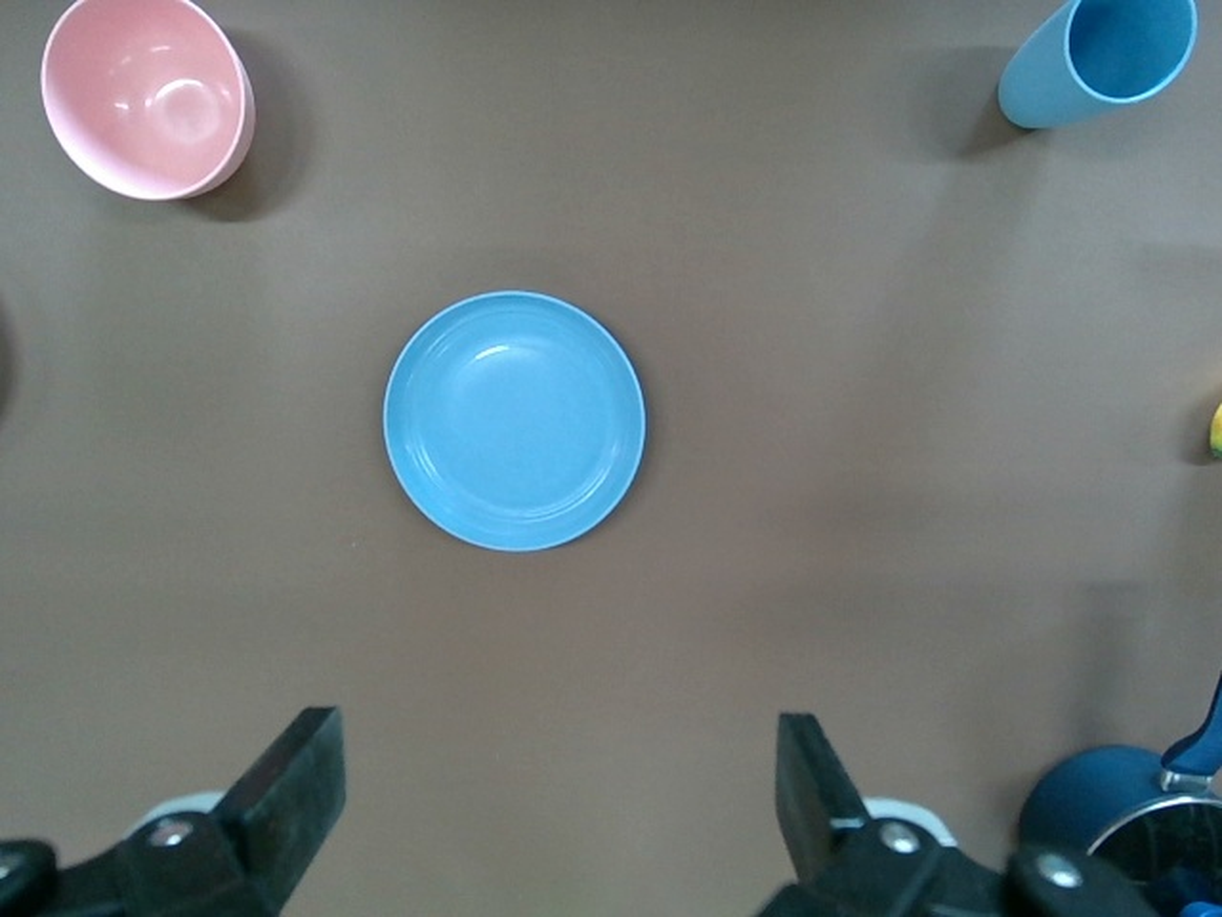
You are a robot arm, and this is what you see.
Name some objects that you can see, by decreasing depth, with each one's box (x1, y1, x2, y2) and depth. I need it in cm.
blue plate: [384, 290, 645, 552]; 57.8 cm
pink bowl: [42, 0, 256, 201]; 53.4 cm
blue cup: [999, 0, 1197, 128]; 51.7 cm

